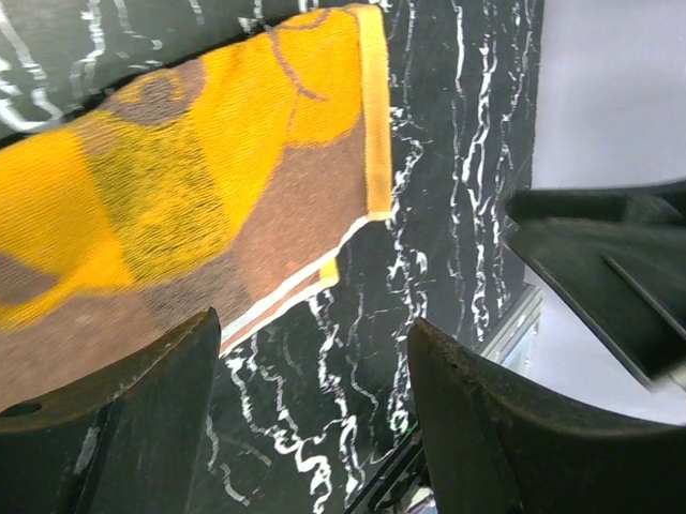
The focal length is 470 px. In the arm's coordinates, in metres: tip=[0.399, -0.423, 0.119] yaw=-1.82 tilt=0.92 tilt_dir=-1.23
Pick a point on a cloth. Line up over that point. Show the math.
Cloth: pixel (178, 208)
Spot straight below the gripper: (182, 257)
Offset right in the picture ≈ 0.003 m
Offset up in the picture ≈ 0.021 m
Picture right, in the arm's axes = (cos(yaw), sin(yaw)) = (cos(-1.82), sin(-1.82)) = (-0.247, -0.969)
Picture up, in the arm's axes = (-sin(yaw), cos(yaw)) = (0.969, -0.247)
Move = offset right × picture right + offset up × picture up = 0.003 × (-0.247, -0.969) + 0.021 × (0.969, -0.247) = (0.020, -0.008) m
Goal = tip + move = (0.399, -0.423) + (0.020, -0.008) = (0.419, -0.431) m
Distance to move = √(0.020² + (-0.008)²) = 0.022 m
Already lined up (within 0.02 m)? 0.022 ≥ 0.02, so no
